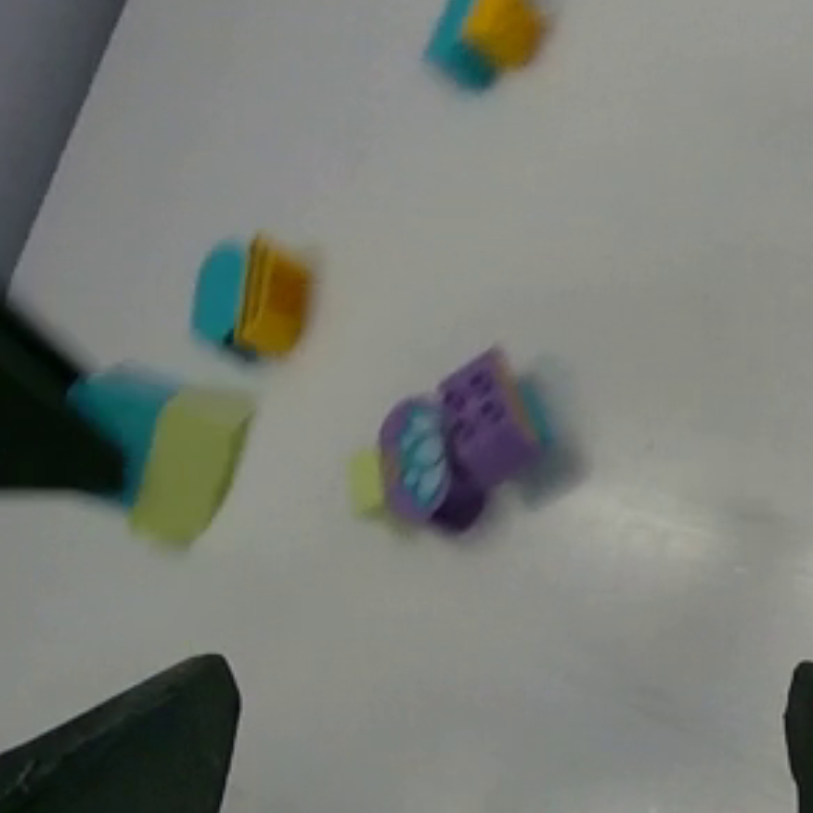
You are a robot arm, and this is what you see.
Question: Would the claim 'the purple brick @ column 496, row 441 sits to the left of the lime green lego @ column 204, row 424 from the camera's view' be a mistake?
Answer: Yes

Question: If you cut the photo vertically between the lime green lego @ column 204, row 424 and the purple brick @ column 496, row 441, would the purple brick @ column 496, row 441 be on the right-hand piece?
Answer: Yes

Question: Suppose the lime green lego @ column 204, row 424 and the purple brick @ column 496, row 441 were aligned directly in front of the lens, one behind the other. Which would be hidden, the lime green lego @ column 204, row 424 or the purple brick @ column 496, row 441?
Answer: The purple brick

